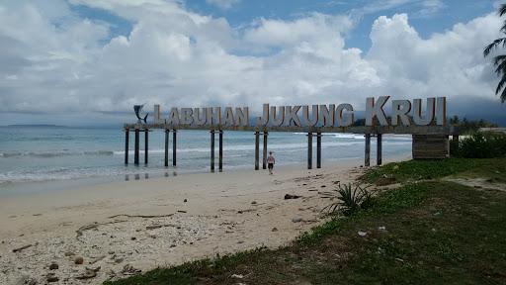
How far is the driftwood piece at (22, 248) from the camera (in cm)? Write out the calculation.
Endpoints: (12, 251), (32, 245)
Actual size ≈ 39.8 cm
Size in pixels = √((32 - 12)² + (251 - 245)²) = 21 px
Focal length ≈ 450 px
Distance = focal length · actual size / size in pixels = 450 · 39.8 / 21 = 852.9 cm
